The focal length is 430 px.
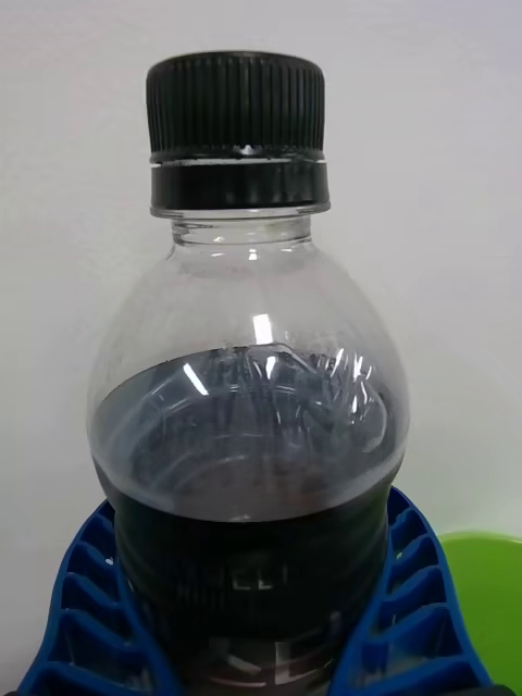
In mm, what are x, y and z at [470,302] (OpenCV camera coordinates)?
(104, -23, 209)

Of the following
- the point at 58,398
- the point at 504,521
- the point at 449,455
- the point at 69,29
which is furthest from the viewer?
the point at 504,521

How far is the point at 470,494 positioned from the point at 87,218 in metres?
0.26

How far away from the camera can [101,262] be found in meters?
0.16

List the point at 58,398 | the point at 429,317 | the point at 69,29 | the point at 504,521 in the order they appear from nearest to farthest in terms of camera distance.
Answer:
the point at 69,29 → the point at 58,398 → the point at 429,317 → the point at 504,521

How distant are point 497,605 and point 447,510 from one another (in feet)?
0.23

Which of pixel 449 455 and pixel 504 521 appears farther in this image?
pixel 504 521

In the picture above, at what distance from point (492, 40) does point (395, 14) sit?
0.139 feet

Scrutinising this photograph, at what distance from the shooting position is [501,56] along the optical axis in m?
0.17

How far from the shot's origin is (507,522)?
0.29 m

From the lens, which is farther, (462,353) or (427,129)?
(462,353)

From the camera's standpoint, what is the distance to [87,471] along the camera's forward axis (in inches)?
7.30

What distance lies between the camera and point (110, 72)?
0.14 meters

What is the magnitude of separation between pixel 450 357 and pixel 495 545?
143mm

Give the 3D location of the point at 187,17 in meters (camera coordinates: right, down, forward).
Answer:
(-0.024, -0.110, 0.140)

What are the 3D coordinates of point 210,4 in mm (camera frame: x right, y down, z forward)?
(-16, -114, 140)

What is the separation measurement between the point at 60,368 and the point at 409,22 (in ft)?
0.60

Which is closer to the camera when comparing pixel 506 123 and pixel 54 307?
pixel 54 307

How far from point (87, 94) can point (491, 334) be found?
0.686ft

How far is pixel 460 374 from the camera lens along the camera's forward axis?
0.23 metres

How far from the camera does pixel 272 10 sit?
0.474 ft

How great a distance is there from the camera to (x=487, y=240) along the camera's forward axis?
19.9 centimetres

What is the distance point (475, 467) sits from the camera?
0.841 feet
